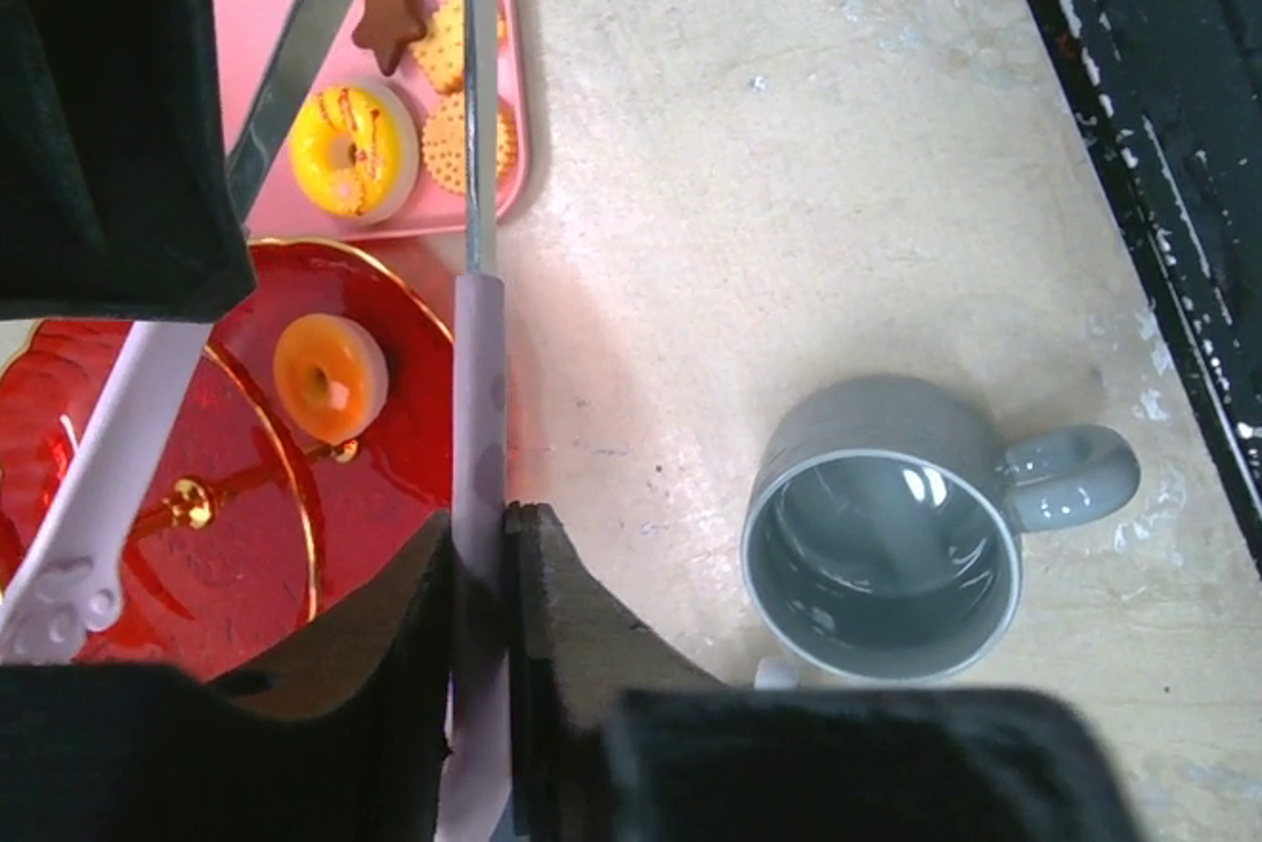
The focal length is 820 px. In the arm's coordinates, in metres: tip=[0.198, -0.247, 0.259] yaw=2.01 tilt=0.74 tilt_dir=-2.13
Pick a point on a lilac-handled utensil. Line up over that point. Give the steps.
Lilac-handled utensil: at (480, 385)
Where the gripper would land: (766, 335)
Error right in the picture ≈ 0.002 m
Error up in the picture ≈ 0.029 m (measured in the arm's xy plane; from this camera angle, the point appears below the landing spot)
Picture right, in the arm's axes = (cos(yaw), sin(yaw)) = (cos(2.01), sin(2.01)) = (-0.425, 0.905)
Picture up, in the arm's axes = (-sin(yaw), cos(yaw)) = (-0.905, -0.425)
Move = error right * picture right + error up * picture up = 0.002 * (-0.425, 0.905) + 0.029 * (-0.905, -0.425) = (-0.027, -0.011) m
Goal = tip + move = (0.198, -0.247) + (-0.027, -0.011) = (0.171, -0.258) m
Length of the move = sqrt((-0.027)^2 + (-0.011)^2) = 0.029 m
Lined up already (within 0.02 m)? 0.029 >= 0.02, so no
